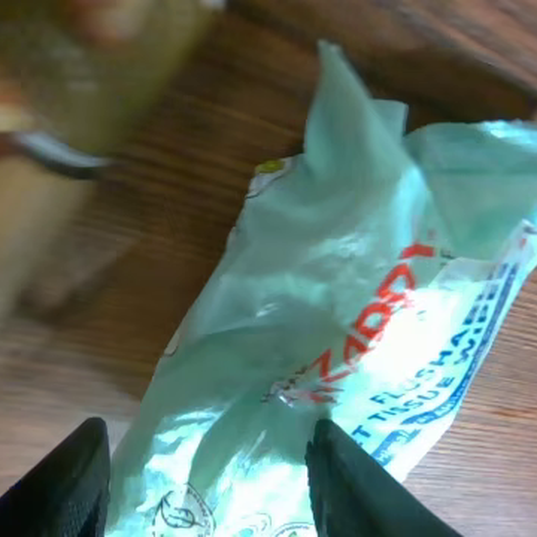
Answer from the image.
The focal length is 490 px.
What's the move from fingertips to the teal packet near [396, 230], per gripper axis?
Right: 3.2 cm, up: 4.3 cm, forward: 0.5 cm
